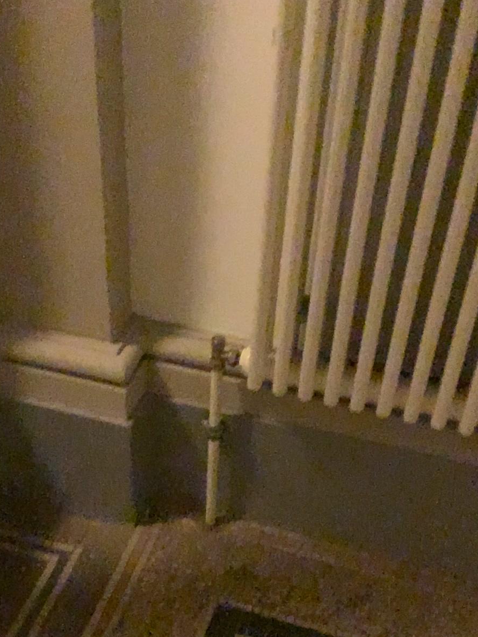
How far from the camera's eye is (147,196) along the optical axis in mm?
1497

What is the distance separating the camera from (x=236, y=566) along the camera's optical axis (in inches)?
67.5

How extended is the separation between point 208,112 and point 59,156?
0.25 meters

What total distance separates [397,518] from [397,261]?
57cm

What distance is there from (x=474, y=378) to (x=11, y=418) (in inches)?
35.1

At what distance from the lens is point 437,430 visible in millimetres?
1471

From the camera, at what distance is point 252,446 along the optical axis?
1671mm

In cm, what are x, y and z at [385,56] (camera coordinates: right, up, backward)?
(19, 34, -113)

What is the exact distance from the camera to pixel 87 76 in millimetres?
1338

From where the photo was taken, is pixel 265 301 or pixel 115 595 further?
pixel 115 595

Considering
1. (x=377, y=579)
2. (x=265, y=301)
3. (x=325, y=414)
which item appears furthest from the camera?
(x=377, y=579)

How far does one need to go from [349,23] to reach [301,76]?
0.09 m

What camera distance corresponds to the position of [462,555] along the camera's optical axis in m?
1.68

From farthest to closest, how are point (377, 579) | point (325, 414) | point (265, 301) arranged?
point (377, 579)
point (325, 414)
point (265, 301)

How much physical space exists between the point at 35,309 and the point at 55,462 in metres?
0.33

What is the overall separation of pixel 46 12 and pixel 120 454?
79 cm

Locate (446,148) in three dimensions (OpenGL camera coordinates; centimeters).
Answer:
(28, 23, -118)

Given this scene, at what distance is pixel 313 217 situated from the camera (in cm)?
131

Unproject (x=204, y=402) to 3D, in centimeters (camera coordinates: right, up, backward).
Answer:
(-7, -16, -165)

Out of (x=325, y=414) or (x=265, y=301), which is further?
(x=325, y=414)

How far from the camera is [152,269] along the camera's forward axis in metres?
1.58

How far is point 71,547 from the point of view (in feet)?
5.69
